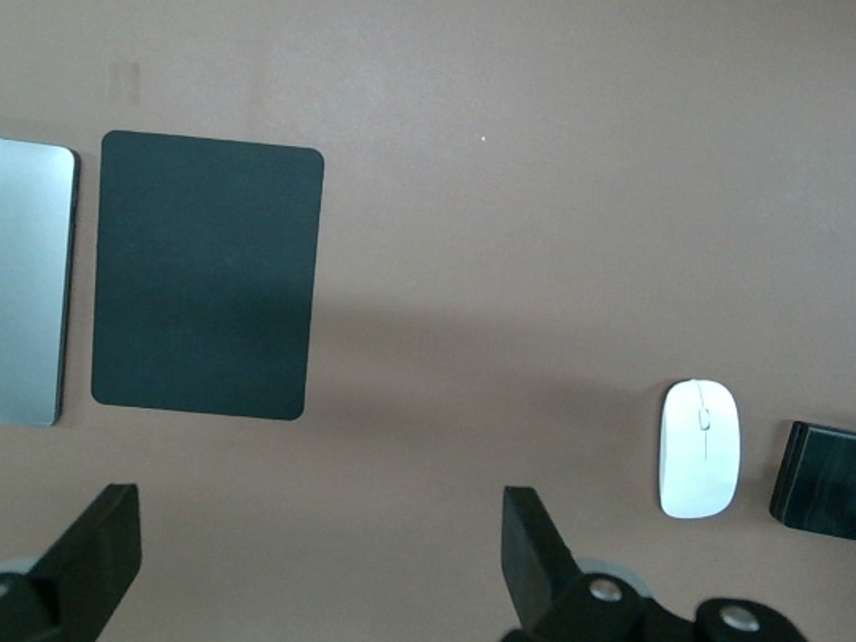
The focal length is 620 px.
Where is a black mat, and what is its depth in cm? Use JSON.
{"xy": [208, 278], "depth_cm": 45.9}
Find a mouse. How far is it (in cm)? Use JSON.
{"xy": [701, 447], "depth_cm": 46.6}
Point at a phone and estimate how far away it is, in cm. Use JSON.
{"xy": [820, 480], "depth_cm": 48.2}
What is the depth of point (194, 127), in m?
0.45
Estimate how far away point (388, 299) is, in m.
0.47
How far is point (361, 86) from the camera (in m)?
0.45
